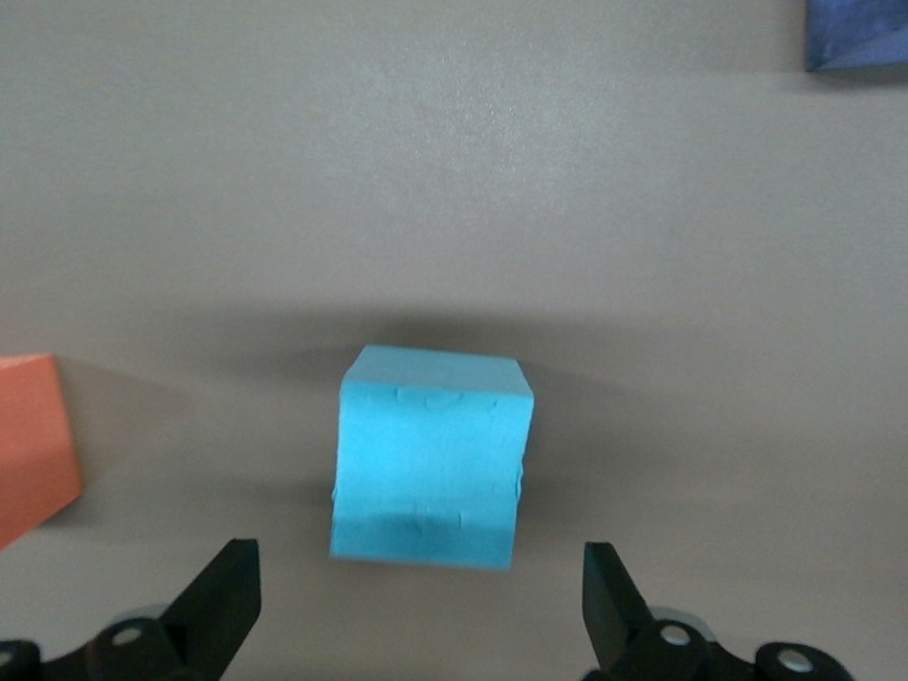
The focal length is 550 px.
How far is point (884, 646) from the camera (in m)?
0.261
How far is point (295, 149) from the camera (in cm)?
21.1
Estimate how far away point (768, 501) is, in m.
0.244
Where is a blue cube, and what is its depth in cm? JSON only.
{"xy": [433, 422], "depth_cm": 17.2}
